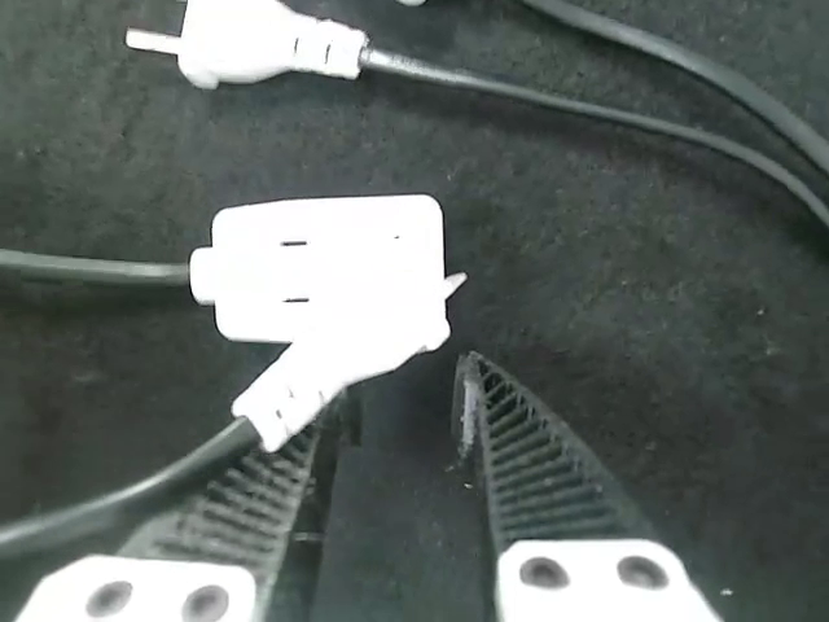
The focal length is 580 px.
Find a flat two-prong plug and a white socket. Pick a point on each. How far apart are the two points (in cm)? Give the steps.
Flat two-prong plug: at (259, 46), depth ~ 12.7 cm
White socket: at (324, 266), depth ~ 11.7 cm
Offset in the image plane ~ 5.1 cm
Depth offset = 12.7 - 11.7 = 1.0 cm
Distance = sqrt(offset in the image plane**2 + depth offset**2) = sqrt(5.1**2 + 1.0**2) = 5.2 cm
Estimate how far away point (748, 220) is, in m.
0.129
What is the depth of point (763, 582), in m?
0.133
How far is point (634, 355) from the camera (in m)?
0.132
